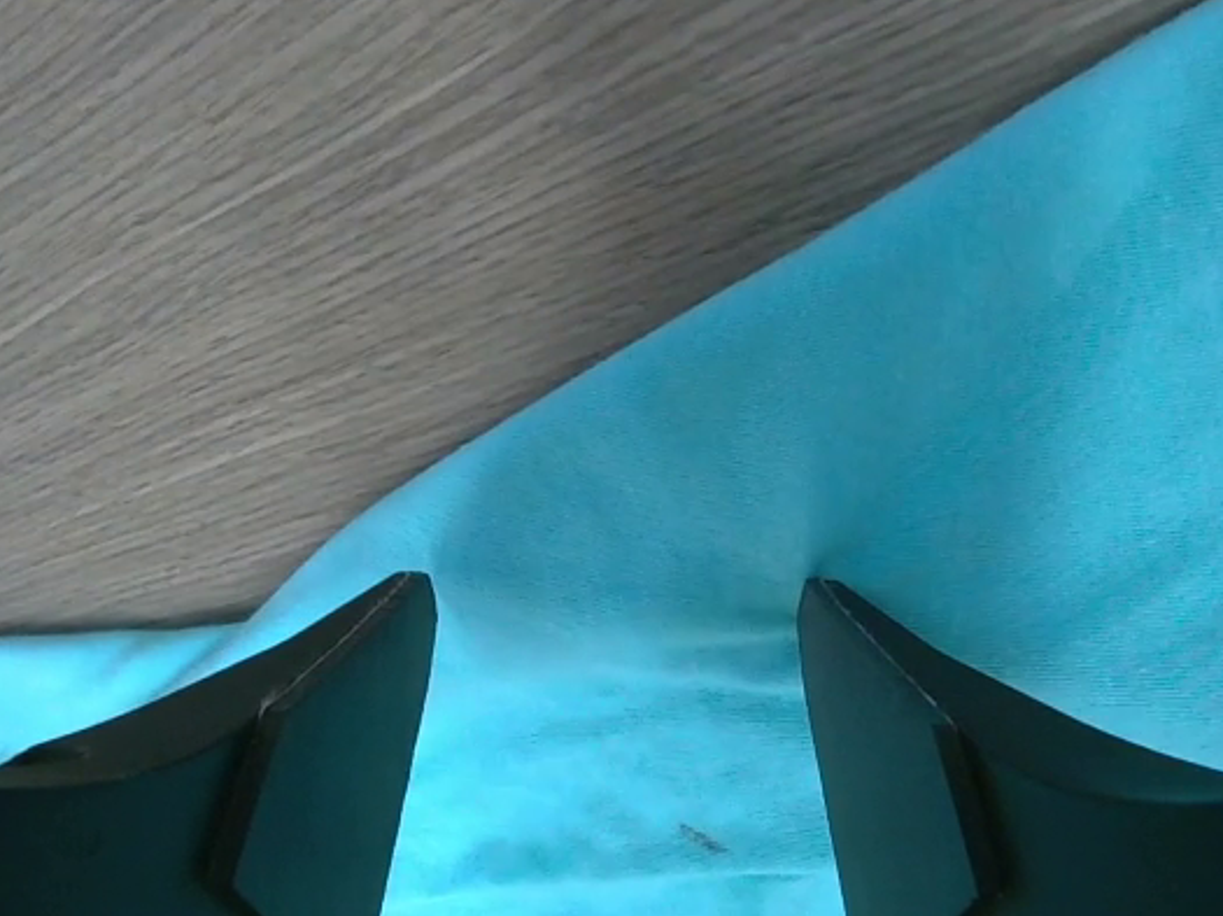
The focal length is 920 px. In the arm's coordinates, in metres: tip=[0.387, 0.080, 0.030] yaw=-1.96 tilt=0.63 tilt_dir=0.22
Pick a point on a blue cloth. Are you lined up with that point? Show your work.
Blue cloth: pixel (1047, 404)
Going straight down, the gripper lands at: (638, 571)
Gap right in the picture: about 0.061 m
Gap up in the picture: about 0.037 m
Picture right, in the arm's axes = (cos(yaw), sin(yaw)) = (cos(-1.96), sin(-1.96)) = (-0.379, -0.925)
Picture up, in the arm's axes = (-sin(yaw), cos(yaw)) = (0.925, -0.379)
Move = gap right * picture right + gap up * picture up = 0.061 * (-0.379, -0.925) + 0.037 * (0.925, -0.379) = (0.011, -0.070) m
Target = tip + move = (0.387, 0.080) + (0.011, -0.070) = (0.398, 0.010) m
Length of the move = sqrt(0.011^2 + (-0.070)^2) = 0.071 m
Lined up (within 0.02 m)? 0.071 >= 0.02, so no
